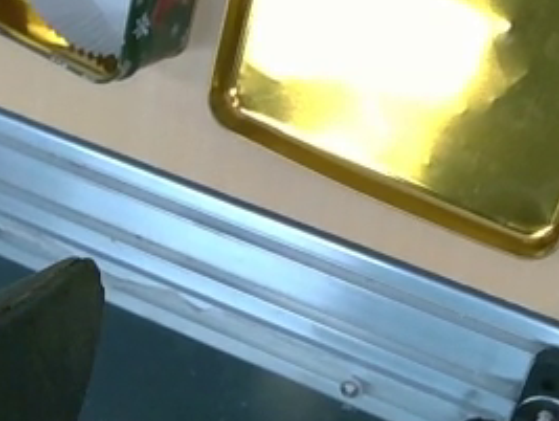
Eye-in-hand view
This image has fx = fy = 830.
If I'm looking through this camera, how far away is the aluminium table rail @ (216,264), in cm?
It's 44.4 cm away.
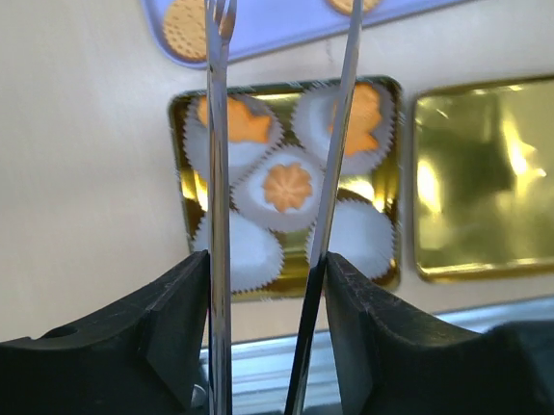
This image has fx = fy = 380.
If I'm looking through this camera, how far away is the purple tray @ (270,15), in cm?
It's 30.1 cm away.
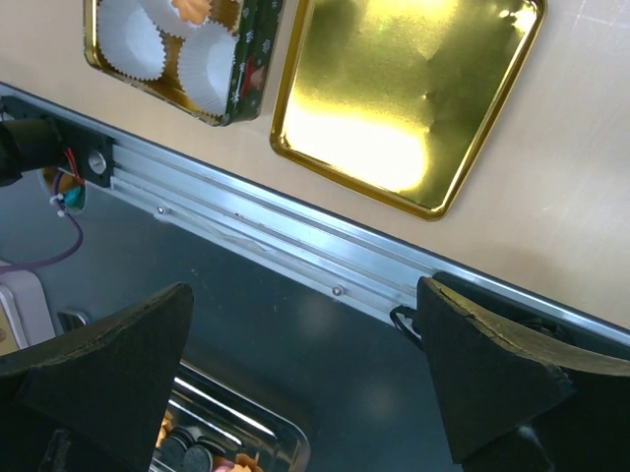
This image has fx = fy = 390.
If I'm looking through this camera, how far away is the gold tin lid @ (404,98), in cm?
It's 30.9 cm away.
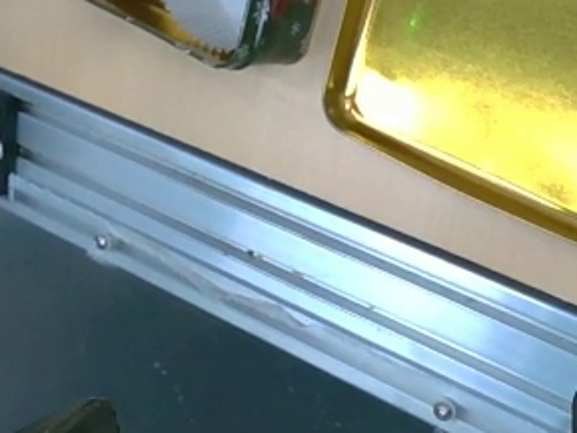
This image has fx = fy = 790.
If I'm looking through this camera, how far away is the point at (310,300), in cm?
It's 43.0 cm away.
